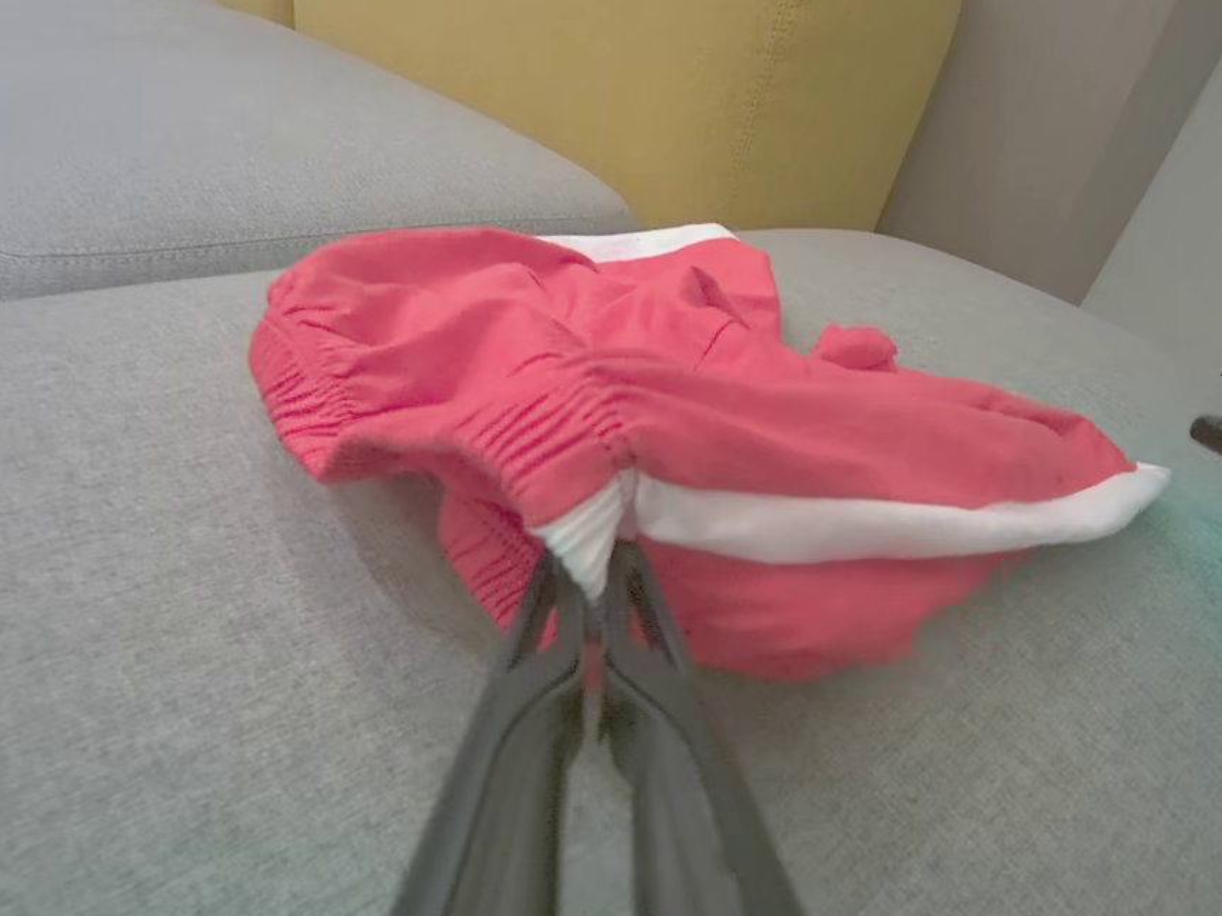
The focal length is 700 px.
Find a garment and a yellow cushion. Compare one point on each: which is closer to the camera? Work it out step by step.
Garment: at (442, 342), depth ≈ 17.9 cm
Yellow cushion: at (722, 82), depth ≈ 63.6 cm
Compare the depths: 17.9 < 63.6
Closer to the camera: garment
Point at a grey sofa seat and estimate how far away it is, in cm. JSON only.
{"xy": [86, 660], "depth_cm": 14.5}
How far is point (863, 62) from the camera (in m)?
0.658
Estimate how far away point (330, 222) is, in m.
0.500
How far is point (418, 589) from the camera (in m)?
0.174
